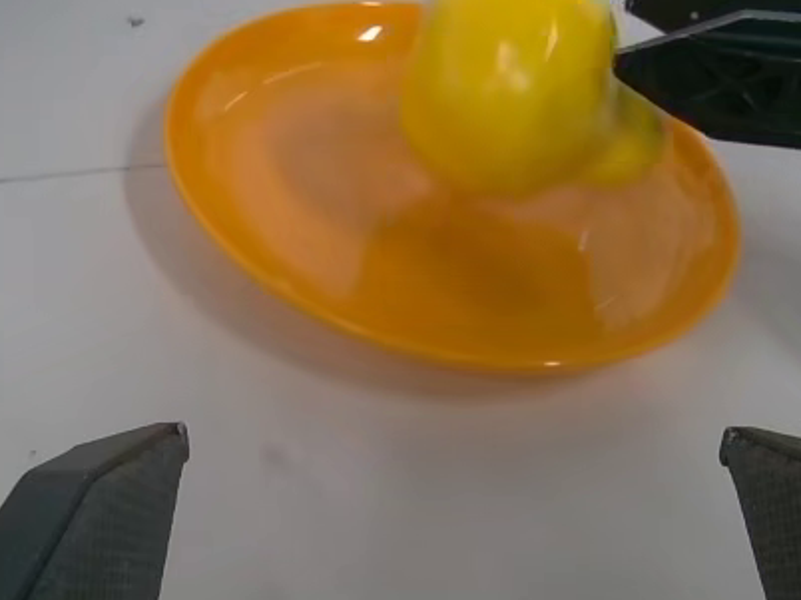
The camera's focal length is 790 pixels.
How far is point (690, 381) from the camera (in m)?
0.245
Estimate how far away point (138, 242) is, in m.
0.242
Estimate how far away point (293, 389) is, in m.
0.216
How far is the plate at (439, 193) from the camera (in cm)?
25.9
